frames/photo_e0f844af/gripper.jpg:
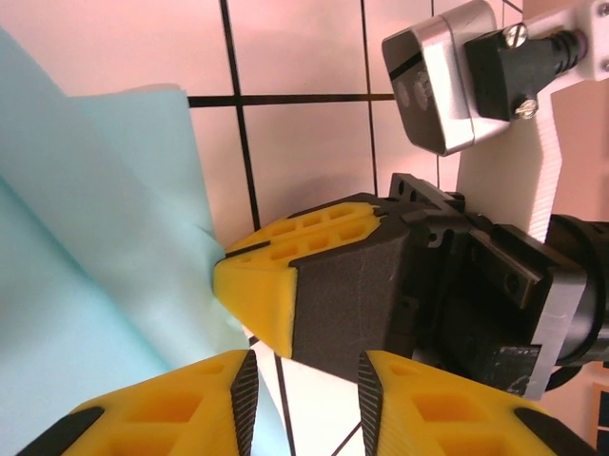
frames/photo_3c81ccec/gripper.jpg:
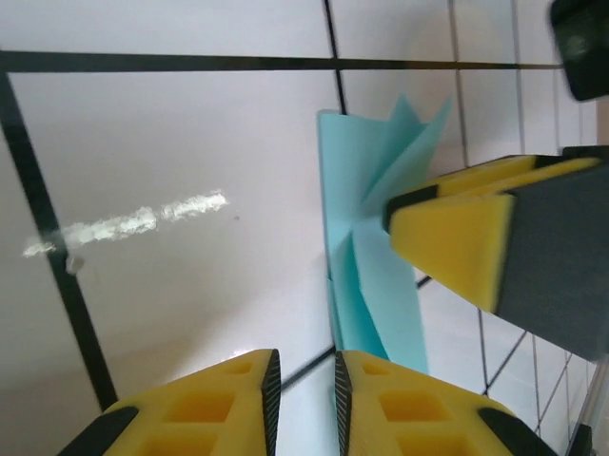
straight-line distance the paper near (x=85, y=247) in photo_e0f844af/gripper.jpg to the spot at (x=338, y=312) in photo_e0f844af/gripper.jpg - 7.9 cm
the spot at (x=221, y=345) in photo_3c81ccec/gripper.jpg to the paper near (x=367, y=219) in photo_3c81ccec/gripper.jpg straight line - 7.4 cm
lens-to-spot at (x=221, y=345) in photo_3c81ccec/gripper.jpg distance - 10.6 cm
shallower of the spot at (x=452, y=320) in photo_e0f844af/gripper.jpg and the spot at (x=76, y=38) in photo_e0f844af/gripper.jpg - the spot at (x=76, y=38) in photo_e0f844af/gripper.jpg
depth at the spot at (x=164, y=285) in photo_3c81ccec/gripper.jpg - 9.4 cm
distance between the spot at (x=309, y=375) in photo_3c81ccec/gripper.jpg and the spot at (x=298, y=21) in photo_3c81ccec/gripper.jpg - 11.8 cm
